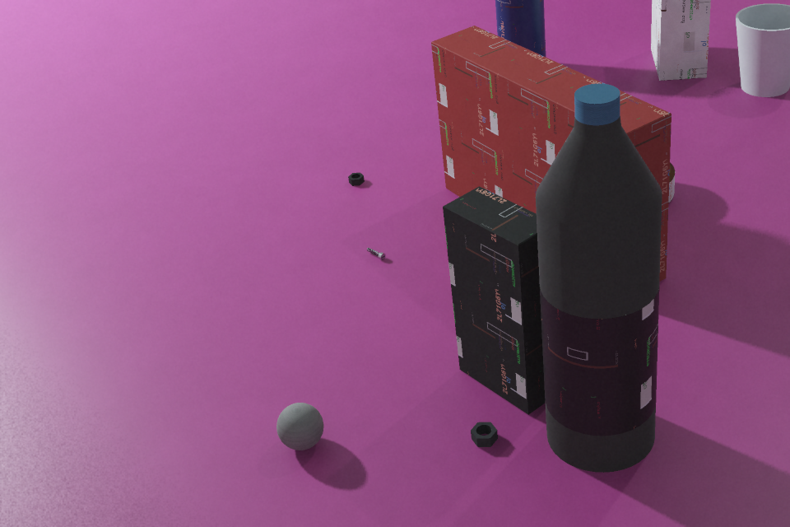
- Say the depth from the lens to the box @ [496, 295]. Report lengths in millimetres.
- The camera is 885 millimetres from the box @ [496, 295].
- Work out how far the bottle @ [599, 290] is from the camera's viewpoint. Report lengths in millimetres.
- It's 765 millimetres away.
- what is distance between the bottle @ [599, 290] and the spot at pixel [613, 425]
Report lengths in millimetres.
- approx 130 millimetres
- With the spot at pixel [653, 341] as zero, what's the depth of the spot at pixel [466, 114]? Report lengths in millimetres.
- I'd say 331 millimetres.
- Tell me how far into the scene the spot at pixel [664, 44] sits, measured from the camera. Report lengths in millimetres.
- Estimated at 1382 millimetres.
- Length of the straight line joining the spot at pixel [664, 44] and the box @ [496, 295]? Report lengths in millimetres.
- approx 637 millimetres
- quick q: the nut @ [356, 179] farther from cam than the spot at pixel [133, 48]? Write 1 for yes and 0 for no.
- 0
